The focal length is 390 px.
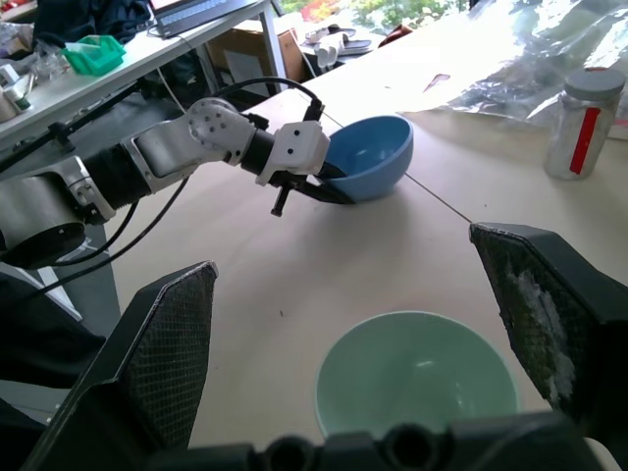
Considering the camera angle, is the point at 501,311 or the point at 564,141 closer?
the point at 501,311

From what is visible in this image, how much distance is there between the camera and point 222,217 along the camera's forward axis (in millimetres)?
506

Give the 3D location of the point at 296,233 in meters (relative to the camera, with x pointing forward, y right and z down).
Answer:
(0.459, -0.014, -0.003)

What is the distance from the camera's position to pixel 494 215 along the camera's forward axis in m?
0.40

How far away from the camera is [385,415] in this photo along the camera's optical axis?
258 millimetres

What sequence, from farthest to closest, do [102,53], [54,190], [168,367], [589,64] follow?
[102,53] → [589,64] → [54,190] → [168,367]

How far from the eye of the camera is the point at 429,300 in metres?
0.35

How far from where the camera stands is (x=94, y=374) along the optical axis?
5.9 centimetres

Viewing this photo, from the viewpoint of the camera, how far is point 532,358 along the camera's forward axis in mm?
76

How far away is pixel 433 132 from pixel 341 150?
128 millimetres

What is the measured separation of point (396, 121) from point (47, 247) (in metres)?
0.39

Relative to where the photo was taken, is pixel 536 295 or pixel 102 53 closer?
pixel 536 295

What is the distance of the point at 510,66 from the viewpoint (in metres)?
0.51

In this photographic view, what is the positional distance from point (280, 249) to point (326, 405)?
225mm

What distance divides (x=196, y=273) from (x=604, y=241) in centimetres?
39.6

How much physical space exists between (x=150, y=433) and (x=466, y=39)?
733mm

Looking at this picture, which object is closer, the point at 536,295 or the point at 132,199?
the point at 536,295

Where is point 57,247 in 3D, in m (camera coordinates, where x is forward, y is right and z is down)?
(0.335, -0.220, 0.011)

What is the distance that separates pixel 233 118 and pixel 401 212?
0.21 m

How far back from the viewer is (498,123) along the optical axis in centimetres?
50.0

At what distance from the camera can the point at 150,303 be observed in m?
0.07

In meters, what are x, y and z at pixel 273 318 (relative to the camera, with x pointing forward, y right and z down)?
(0.378, -0.035, 0.081)

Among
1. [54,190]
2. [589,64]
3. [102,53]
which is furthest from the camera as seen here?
[102,53]
